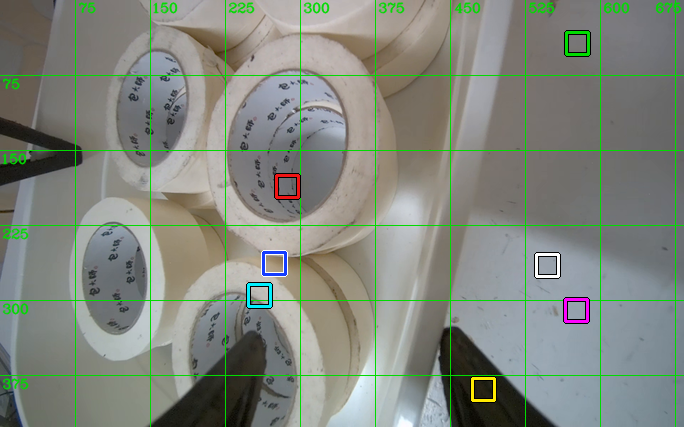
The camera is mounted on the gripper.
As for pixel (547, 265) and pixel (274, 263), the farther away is pixel (547, 265).
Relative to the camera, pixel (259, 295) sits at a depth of 11.8 cm.
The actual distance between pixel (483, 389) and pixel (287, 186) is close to 14.3 cm.
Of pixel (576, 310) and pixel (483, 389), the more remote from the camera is pixel (576, 310).
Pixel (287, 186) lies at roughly 16.9 cm from the camera.
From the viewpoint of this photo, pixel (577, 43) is 15.0 cm away.
